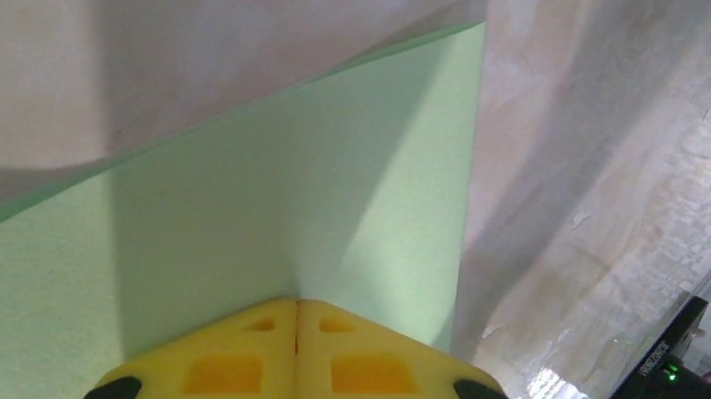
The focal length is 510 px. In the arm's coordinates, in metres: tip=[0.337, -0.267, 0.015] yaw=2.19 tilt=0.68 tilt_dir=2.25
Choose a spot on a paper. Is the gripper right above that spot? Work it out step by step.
Paper: pixel (321, 191)
Spot straight below the gripper: (293, 323)
Gap right in the image: about 0.005 m
Gap up in the image: about 0.027 m
Image right, in the arm's axes = (cos(yaw), sin(yaw)) = (cos(2.19), sin(2.19)) = (-0.580, 0.814)
Image up, in the arm's axes = (-sin(yaw), cos(yaw)) = (-0.814, -0.580)
Move = gap right * image right + gap up * image up = 0.005 * (-0.580, 0.814) + 0.027 * (-0.814, -0.580) = (-0.025, -0.012) m
New position = tip + move = (0.337, -0.267) + (-0.025, -0.012) = (0.312, -0.279) m
Distance to move = sqrt((-0.025)^2 + (-0.012)^2) = 0.028 m
Lined up (within 0.02 m)? 0.028 >= 0.02, so no
